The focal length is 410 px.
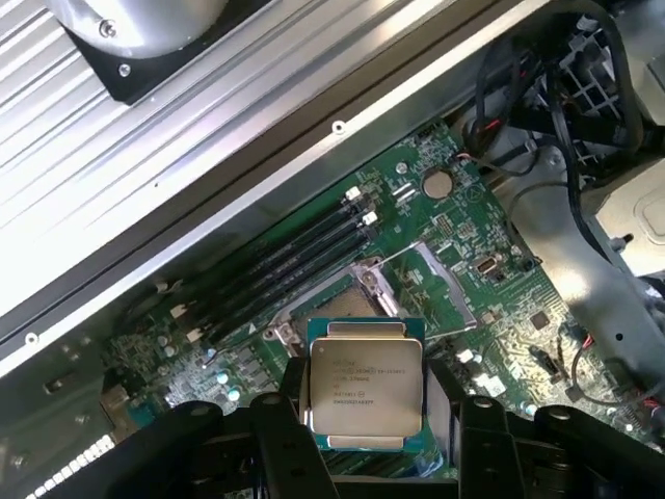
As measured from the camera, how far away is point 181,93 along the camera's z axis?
319 millimetres

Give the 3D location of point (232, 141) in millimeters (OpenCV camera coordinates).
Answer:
(-78, -88, 321)

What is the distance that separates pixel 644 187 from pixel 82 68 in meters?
0.393

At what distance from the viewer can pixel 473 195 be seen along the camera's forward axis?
29.1 centimetres

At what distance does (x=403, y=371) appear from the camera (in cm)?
13.8

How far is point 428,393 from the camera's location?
137 mm

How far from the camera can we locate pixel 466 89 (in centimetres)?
27.8

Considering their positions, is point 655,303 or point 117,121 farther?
point 117,121

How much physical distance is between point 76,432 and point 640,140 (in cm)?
34.4

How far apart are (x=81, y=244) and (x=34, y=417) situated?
17.0 cm

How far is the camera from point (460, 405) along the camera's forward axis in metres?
0.105

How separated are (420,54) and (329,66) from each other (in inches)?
7.56

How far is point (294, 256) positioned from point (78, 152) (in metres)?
0.198

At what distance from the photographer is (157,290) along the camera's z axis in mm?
265

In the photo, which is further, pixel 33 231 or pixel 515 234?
pixel 33 231

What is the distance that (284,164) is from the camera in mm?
144

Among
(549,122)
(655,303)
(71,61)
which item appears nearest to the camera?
(549,122)

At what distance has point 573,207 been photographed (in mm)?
244

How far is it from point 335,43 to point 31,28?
24.2 centimetres

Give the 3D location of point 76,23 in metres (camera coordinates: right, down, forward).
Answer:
(-0.176, -0.159, 0.278)

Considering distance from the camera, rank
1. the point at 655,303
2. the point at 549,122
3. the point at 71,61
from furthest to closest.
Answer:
the point at 71,61 → the point at 655,303 → the point at 549,122

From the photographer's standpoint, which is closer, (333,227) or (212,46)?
(333,227)

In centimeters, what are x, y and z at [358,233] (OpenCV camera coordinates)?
(1.9, -1.5, 29.3)
